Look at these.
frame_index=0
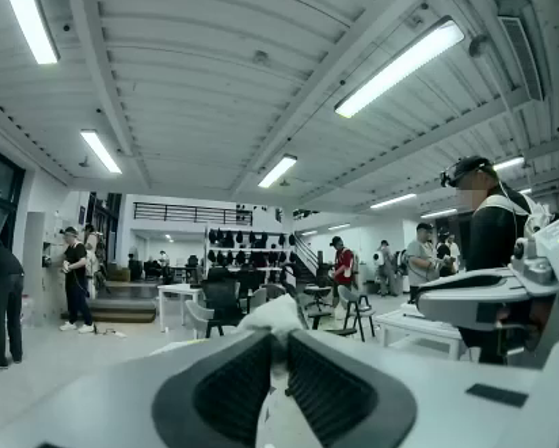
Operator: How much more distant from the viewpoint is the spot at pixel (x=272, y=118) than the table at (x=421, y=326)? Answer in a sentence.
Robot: The depth of the spot at pixel (x=272, y=118) exceeds that of the table at (x=421, y=326) by 4.3 feet.
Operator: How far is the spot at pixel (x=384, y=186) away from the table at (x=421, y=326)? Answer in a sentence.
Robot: The direct distance between the spot at pixel (x=384, y=186) and the table at (x=421, y=326) works out to 13.2 feet.
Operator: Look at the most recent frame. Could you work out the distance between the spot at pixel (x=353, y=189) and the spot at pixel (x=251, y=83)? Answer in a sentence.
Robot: Measured in 3D, the distance from the spot at pixel (x=353, y=189) to the spot at pixel (x=251, y=83) is 10.6 feet.
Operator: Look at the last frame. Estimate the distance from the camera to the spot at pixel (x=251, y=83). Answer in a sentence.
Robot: The z-distance from the camera to the spot at pixel (x=251, y=83) is 5.7 feet.
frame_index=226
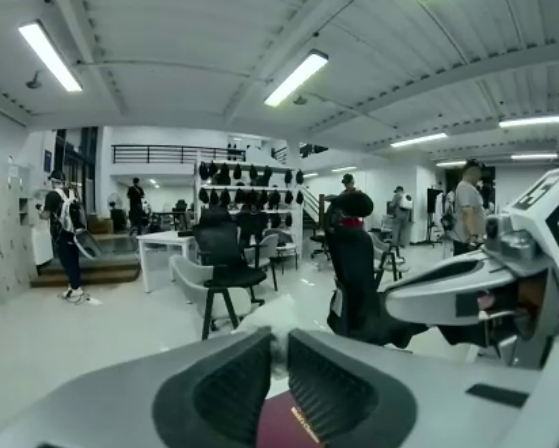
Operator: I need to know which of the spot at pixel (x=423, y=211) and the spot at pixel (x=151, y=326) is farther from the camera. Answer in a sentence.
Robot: In terms of distance to the camera, between the spot at pixel (x=423, y=211) and the spot at pixel (x=151, y=326) the larger belongs to the spot at pixel (x=423, y=211).
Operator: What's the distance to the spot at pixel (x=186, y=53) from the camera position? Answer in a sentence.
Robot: The spot at pixel (x=186, y=53) lies at roughly 5.8 feet from the camera.
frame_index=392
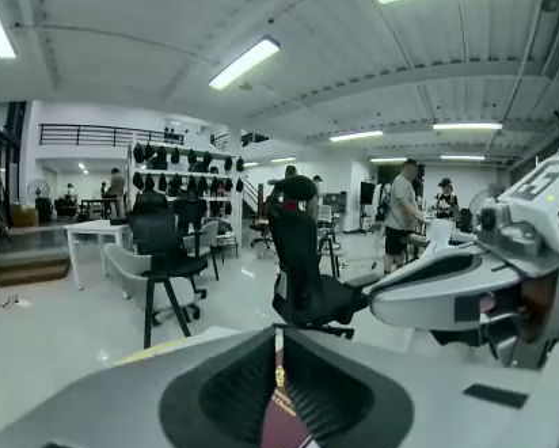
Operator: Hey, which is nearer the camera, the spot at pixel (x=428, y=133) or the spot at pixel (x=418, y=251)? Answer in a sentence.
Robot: For the spot at pixel (x=428, y=133) versus the spot at pixel (x=418, y=251), closer to the camera is the spot at pixel (x=418, y=251).
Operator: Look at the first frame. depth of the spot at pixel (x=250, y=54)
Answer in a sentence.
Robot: The spot at pixel (x=250, y=54) appears at a camera distance of 4.7 feet.
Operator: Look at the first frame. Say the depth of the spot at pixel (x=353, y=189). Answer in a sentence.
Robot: The estimated depth of the spot at pixel (x=353, y=189) from the camera is 14.1 feet.
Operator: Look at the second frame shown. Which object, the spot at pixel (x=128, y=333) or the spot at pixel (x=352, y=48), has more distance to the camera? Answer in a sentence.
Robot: Ranking the spot at pixel (x=128, y=333) and the spot at pixel (x=352, y=48) by depth, the farther comes out as the spot at pixel (x=352, y=48).
